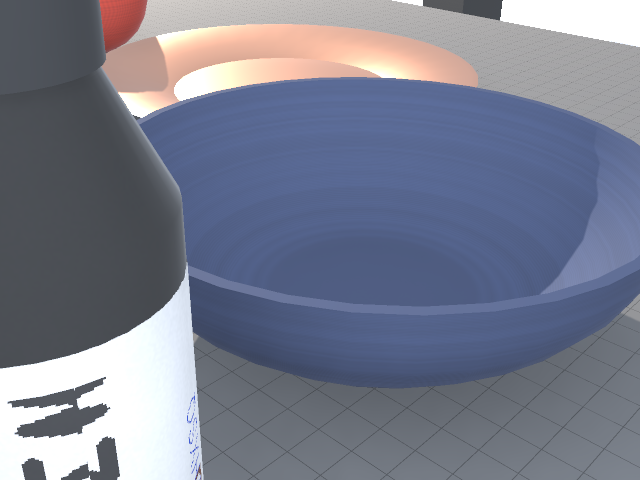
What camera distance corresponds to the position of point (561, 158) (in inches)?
9.92

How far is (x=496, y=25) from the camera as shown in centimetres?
57.2

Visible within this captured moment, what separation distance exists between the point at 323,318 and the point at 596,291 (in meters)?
0.056

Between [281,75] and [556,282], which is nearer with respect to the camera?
[556,282]

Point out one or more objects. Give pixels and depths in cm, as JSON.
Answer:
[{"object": "bowl", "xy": [399, 227], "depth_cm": 26.7}]

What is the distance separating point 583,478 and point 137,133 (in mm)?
126

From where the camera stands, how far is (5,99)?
0.298 feet

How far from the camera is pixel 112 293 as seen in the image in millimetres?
99

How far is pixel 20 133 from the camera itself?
91 mm

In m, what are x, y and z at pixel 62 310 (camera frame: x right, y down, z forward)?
(-0.032, 0.009, 0.095)

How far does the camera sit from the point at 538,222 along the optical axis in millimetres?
249

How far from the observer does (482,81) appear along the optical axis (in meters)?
0.443

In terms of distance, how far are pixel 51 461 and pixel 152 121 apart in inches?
5.99

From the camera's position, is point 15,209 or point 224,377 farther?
point 224,377

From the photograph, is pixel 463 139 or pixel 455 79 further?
pixel 455 79

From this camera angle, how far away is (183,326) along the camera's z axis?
0.117m

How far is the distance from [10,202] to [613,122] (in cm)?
35.0

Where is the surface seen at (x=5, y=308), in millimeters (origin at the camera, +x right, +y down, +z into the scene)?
(-38, 8, 92)
